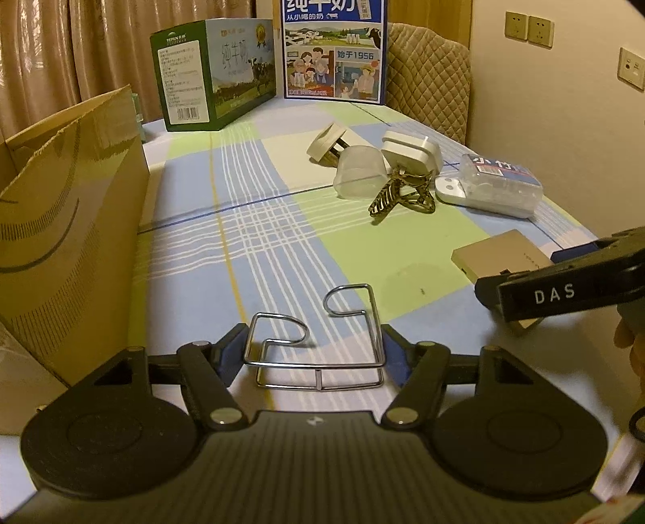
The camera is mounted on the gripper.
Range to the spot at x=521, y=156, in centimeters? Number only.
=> 71.1
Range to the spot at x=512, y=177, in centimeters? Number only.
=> 23.8
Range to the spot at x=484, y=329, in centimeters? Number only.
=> 17.0
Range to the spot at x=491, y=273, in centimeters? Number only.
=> 19.8
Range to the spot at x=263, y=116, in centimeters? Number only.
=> 51.4
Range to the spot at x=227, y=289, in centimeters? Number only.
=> 20.4
